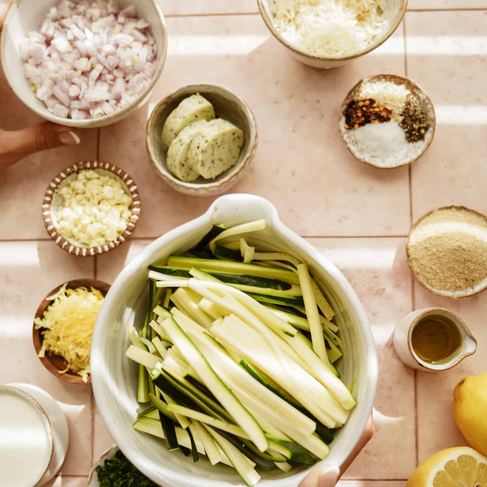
range the spot at (374, 222) to the bowl of chopped shallot at (84, 45): 24 centimetres
the bowl of chopped shallot at (84, 45) camera range: 54 centimetres
depth of the julienned zucchini: 44 centimetres
